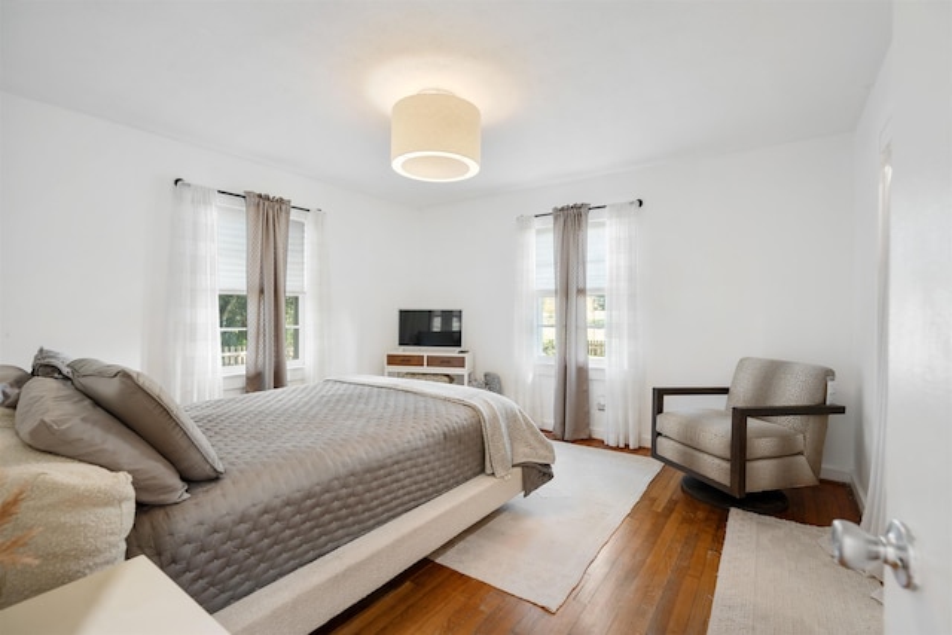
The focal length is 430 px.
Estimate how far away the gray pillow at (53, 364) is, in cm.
158.2
